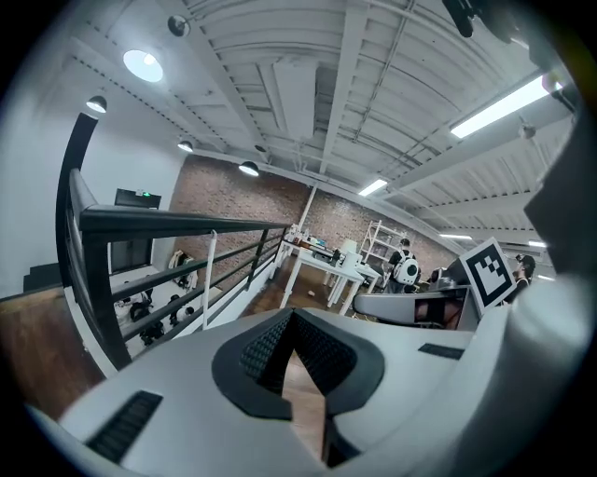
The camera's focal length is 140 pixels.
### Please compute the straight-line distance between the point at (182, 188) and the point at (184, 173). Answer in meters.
0.68 metres.

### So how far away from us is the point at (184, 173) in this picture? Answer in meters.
4.86 metres.

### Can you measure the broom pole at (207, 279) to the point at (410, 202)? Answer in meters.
5.51 metres.

